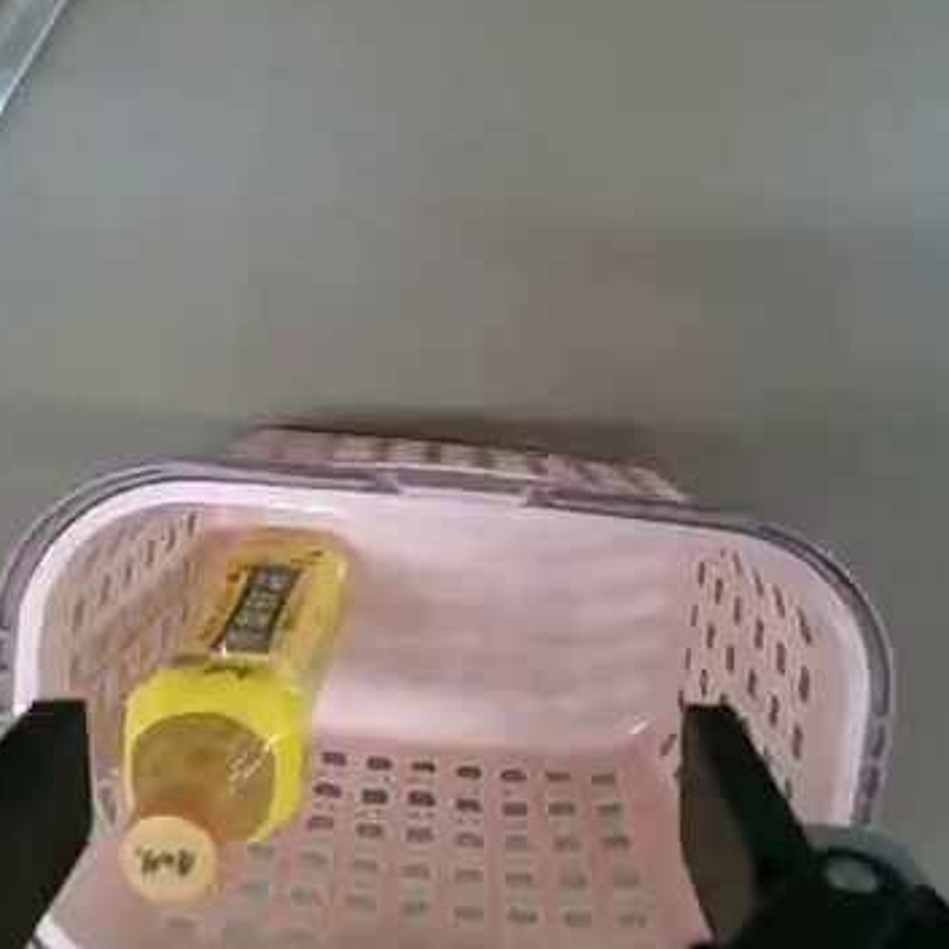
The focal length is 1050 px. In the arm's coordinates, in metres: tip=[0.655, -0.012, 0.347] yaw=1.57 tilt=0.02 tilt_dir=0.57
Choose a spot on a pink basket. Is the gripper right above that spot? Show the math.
Pink basket: at (479, 853)
Going straight down, the gripper lands at: (431, 381)
Offset right in the picture ~ 0.020 m
Offset up in the picture ~ -0.190 m
Picture right, in the arm's axes = (cos(yaw), sin(yaw)) = (cos(1.57), sin(1.57)) = (0.001, 1.000)
Picture up, in the arm's axes = (-sin(yaw), cos(yaw)) = (-1.000, 0.001)
Move = offset right * picture right + offset up * picture up = 0.020 * (0.001, 1.000) + (-0.190) * (-1.000, 0.001) = (0.190, 0.020) m
Goal = tip + move = (0.655, -0.012) + (0.190, 0.020) = (0.845, 0.008) m
Length of the move = sqrt(0.190**2 + 0.020**2) = 0.191 m
Lined up (within 0.02 m)? 0.191 >= 0.02, so no
